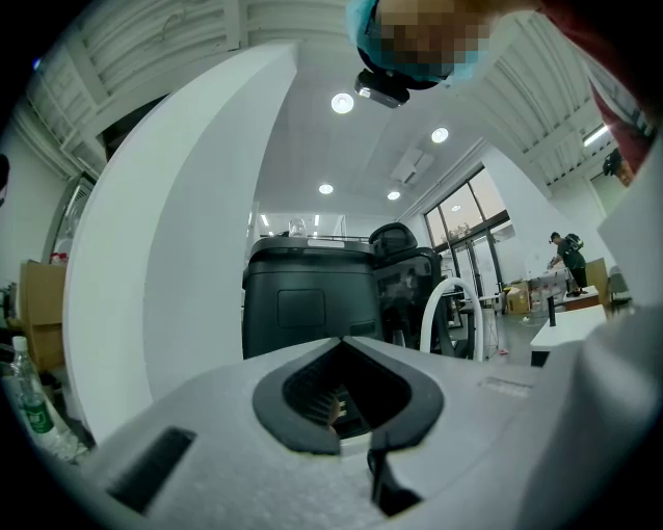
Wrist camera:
big black machine position in the image: 311,299
point 297,307 distance from point 369,214: 7.17 m.
